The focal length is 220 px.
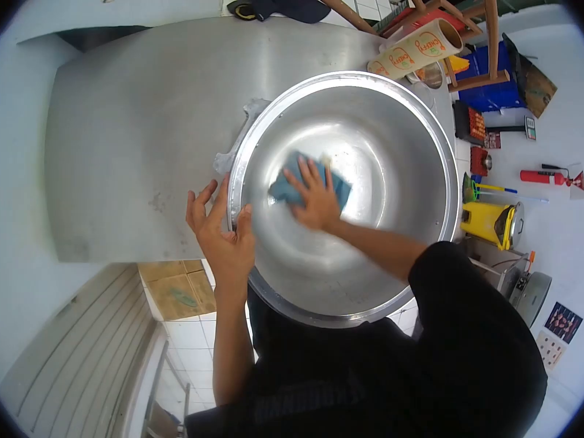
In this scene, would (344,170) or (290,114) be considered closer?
(290,114)

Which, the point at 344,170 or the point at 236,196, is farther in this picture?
the point at 344,170

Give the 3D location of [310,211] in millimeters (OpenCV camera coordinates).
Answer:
(42, -17, 501)

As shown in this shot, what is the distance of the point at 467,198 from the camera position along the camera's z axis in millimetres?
1717

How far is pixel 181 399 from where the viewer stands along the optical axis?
166.4 cm

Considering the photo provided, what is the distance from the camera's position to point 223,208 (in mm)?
294

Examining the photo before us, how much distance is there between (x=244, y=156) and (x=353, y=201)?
1.185 ft

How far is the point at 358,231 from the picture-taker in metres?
0.486

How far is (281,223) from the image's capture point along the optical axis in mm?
546

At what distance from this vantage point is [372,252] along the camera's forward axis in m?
0.480

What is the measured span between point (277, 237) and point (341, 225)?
15.6 cm

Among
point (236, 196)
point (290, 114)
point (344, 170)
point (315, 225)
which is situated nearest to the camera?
point (236, 196)

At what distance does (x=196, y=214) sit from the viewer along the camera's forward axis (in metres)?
0.303

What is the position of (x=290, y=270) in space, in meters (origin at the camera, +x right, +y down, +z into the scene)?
(-0.003, 0.125, 0.540)

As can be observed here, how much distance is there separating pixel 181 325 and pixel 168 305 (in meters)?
0.213

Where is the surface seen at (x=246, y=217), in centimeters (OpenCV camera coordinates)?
(-6.7, -0.2, 32.5)

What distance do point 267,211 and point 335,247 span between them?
24.7 centimetres

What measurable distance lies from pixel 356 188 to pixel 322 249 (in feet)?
0.644

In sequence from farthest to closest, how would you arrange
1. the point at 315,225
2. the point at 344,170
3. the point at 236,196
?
the point at 344,170 > the point at 315,225 > the point at 236,196

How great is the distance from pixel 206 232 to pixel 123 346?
128.4 cm

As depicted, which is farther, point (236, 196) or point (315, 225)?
point (315, 225)

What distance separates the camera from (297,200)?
505 millimetres

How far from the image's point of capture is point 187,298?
1.367m
